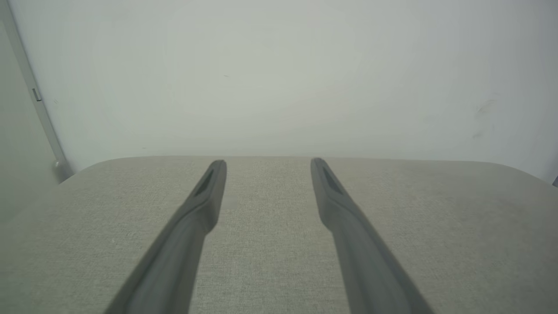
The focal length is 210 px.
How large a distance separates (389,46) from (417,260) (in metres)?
0.561

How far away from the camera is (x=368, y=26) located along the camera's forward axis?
57.0 cm

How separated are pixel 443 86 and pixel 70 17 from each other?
1.060 m

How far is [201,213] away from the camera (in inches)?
3.12

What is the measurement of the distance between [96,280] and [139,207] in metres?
0.117

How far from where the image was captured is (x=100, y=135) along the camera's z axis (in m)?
0.661

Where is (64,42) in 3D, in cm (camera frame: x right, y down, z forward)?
(-57.3, -28.7, 54.1)

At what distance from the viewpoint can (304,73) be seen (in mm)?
609

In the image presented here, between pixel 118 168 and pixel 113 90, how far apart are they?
0.990ft

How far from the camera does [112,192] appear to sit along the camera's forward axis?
13.93 inches

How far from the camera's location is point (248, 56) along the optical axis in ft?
1.913

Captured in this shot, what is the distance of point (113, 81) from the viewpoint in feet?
1.941

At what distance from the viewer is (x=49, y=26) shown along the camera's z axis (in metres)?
0.520

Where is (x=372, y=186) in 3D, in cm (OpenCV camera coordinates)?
(17.4, 6.7, 39.9)

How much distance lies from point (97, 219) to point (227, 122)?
414 mm

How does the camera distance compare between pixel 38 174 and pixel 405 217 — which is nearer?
pixel 405 217

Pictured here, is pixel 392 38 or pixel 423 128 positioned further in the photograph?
pixel 423 128

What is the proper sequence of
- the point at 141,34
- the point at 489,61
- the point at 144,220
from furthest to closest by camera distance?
the point at 489,61, the point at 141,34, the point at 144,220

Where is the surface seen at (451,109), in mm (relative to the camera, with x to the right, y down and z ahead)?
(561, -134, 683)

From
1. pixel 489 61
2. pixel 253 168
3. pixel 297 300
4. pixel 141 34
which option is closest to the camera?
pixel 297 300

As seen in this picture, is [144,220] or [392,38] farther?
[392,38]

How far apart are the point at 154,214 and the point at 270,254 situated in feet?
0.590

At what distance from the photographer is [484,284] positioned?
0.758 feet
